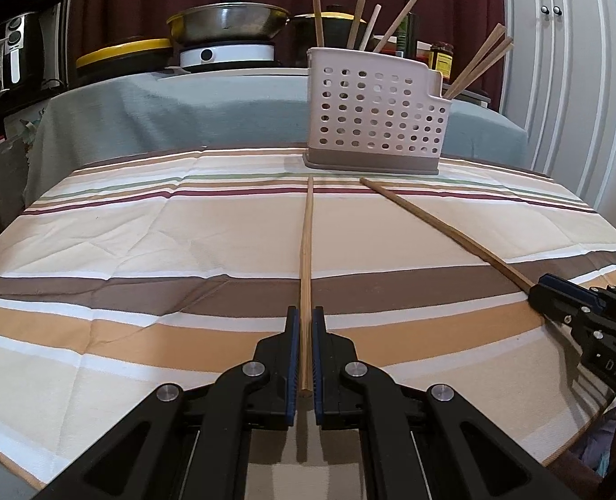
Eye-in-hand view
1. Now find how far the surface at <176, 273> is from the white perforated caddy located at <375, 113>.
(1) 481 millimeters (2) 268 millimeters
(2)
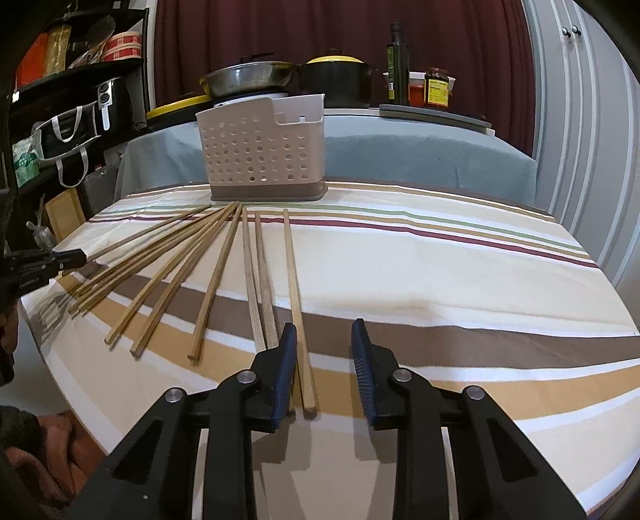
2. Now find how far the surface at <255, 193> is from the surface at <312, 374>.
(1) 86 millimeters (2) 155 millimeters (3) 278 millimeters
(3)
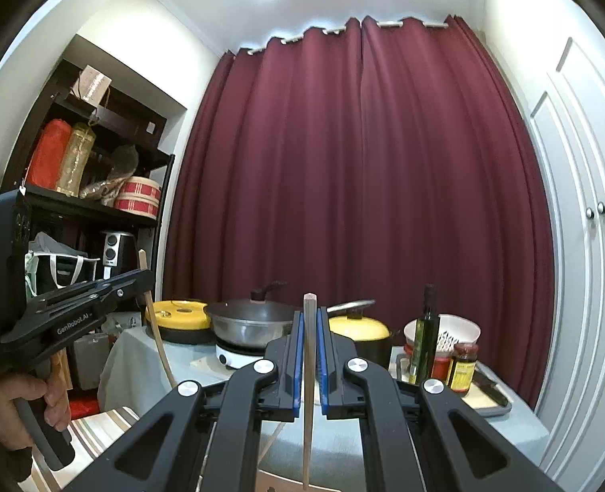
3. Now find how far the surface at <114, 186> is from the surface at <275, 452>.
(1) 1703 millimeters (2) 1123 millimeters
(2)
